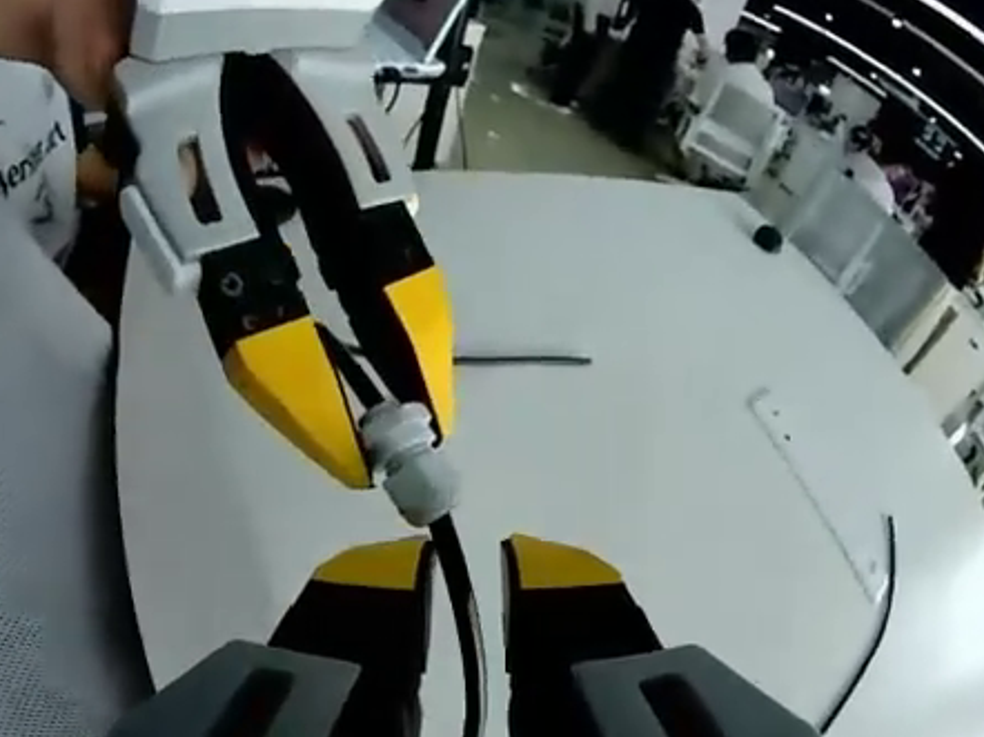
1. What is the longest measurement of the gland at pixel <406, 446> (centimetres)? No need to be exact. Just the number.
3
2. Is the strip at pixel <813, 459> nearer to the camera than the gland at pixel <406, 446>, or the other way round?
gland
